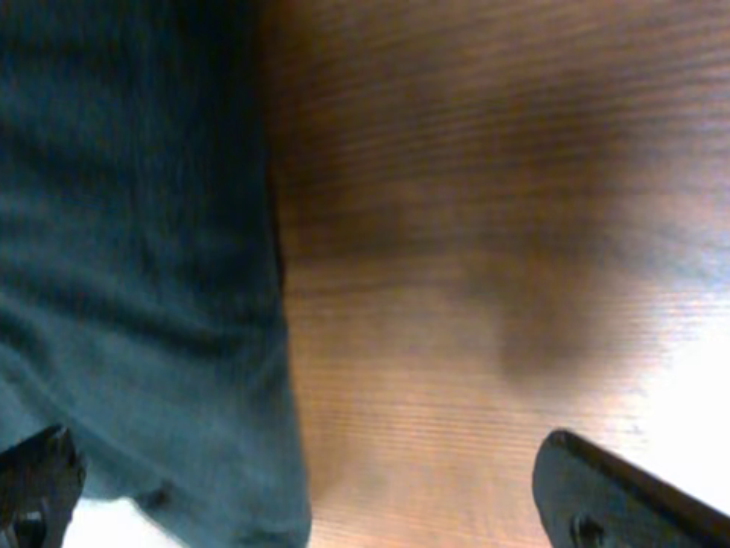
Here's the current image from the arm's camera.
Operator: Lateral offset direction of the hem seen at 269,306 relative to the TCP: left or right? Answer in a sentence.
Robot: Measured against the claw, the hem seen at 269,306 lies left.
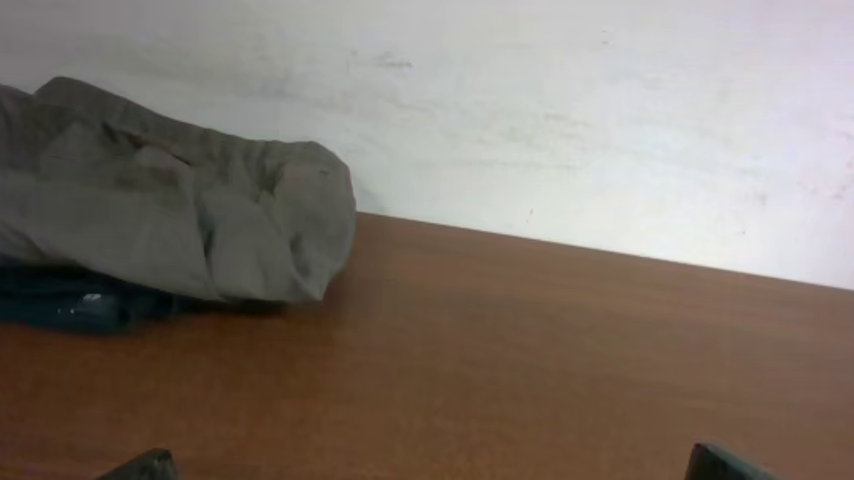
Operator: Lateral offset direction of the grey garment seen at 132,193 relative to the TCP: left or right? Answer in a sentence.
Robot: Measured against the claw, the grey garment seen at 132,193 lies left.
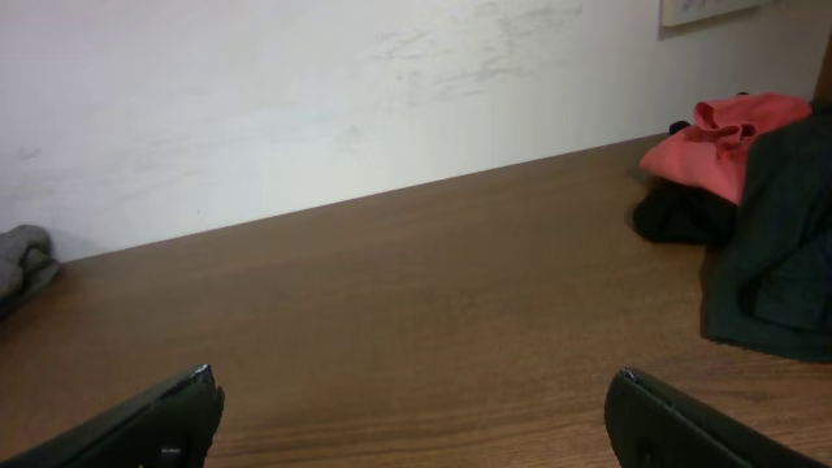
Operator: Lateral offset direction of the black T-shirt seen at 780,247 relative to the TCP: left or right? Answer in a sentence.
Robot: Measured against the claw, the black T-shirt seen at 780,247 lies right.
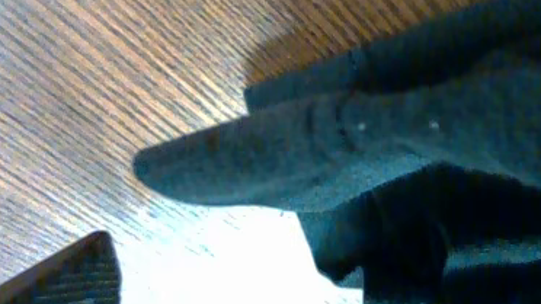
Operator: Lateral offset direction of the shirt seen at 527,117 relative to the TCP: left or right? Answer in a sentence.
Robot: Measured against the claw, the shirt seen at 527,117 lies right.
